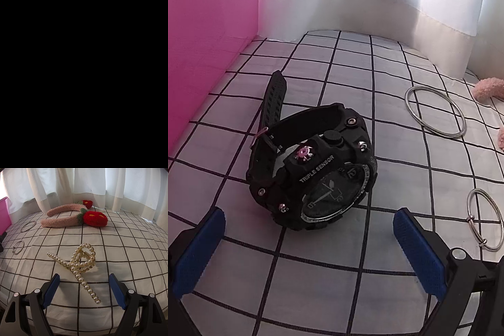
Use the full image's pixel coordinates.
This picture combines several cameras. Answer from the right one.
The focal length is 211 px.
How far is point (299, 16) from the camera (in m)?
0.230
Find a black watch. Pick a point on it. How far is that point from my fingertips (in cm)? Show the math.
Where the fingertips would meet: at (309, 204), depth ≈ 13.1 cm
Black watch: at (313, 174), depth ≈ 7.7 cm
Forward = object depth - fingertip depth = 7.7 - 13.1 = -5.4 cm
Right of the fingertips ≈ 0.2 cm
Down from the fingertips ≈ -2.6 cm
Straight-line distance = sqrt(forward^2 + right^2 + down^2) = sqrt((-5.4)^2 + 0.2^2 + (-2.6)^2) = 6.0 cm
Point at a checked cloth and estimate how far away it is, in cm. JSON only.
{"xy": [344, 280], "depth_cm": 9.5}
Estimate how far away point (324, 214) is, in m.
0.102
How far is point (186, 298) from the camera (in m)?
0.080
